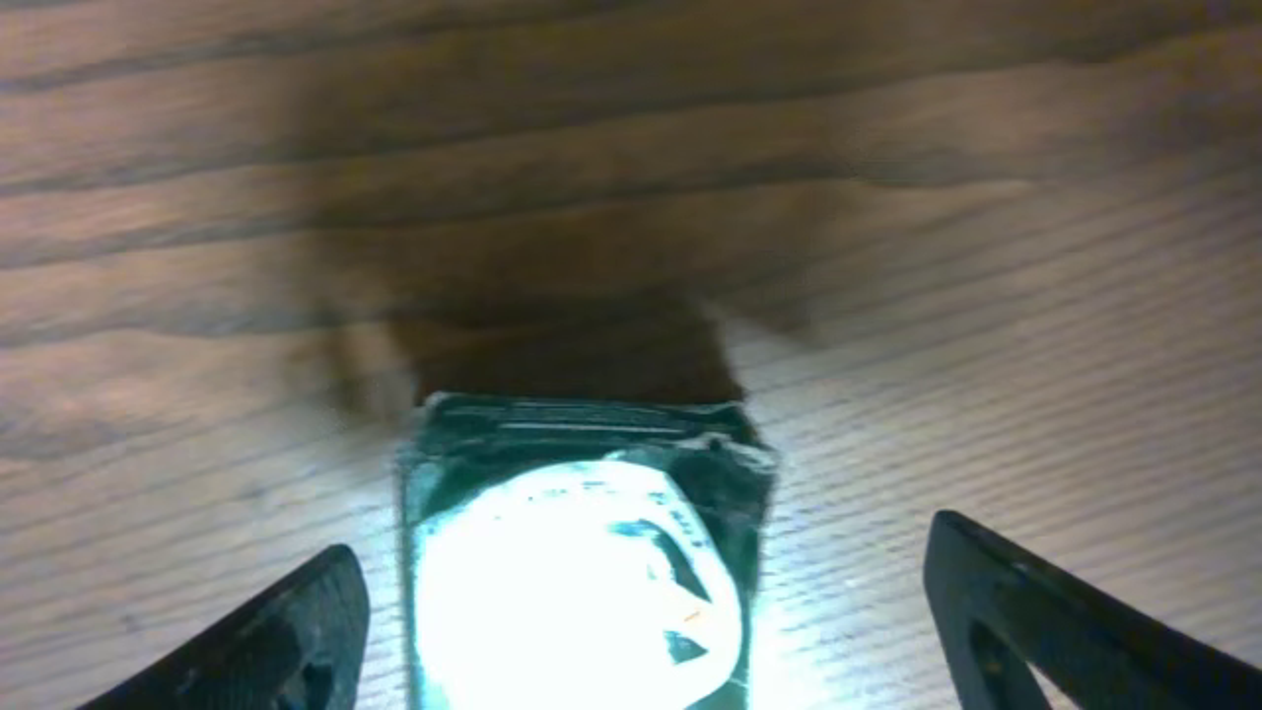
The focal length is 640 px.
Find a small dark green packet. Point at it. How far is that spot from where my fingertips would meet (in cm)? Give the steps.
Where the fingertips would meet: pixel (623, 587), depth ~ 9.5 cm
Small dark green packet: pixel (584, 503), depth ~ 10.2 cm
Forward = object depth - fingertip depth = 10.2 - 9.5 = 0.7 cm
Right of the fingertips ~ -0.6 cm
Down from the fingertips ~ -1.1 cm
Distance = sqrt(forward**2 + right**2 + down**2) = sqrt(0.7**2 + (-0.6)**2 + (-1.1)**2) = 1.4 cm
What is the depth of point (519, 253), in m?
0.120
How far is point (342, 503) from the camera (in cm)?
12.6
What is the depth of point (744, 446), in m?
0.106
